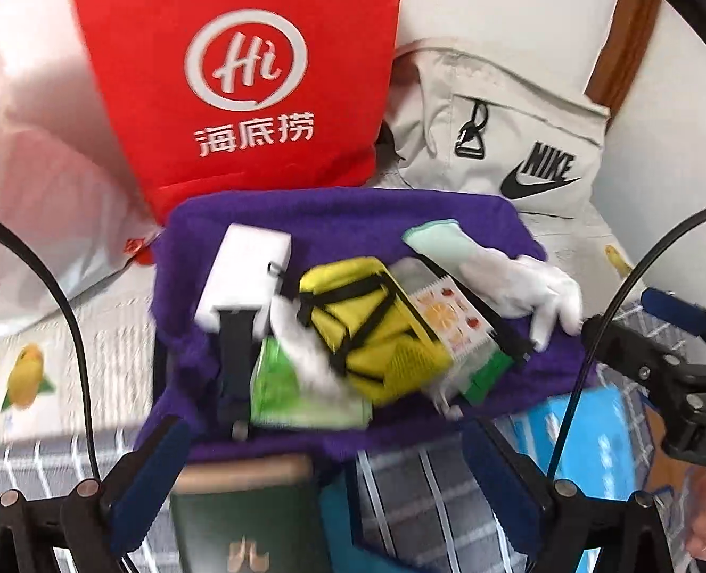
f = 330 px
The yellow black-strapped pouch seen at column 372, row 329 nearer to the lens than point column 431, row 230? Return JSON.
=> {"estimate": true}
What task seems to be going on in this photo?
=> Robot grippers appear to be sorting or packing small items in a purple-lined container.
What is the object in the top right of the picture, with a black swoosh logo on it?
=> A white Nike bag
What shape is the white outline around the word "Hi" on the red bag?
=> It is a round, circular speech bubble.
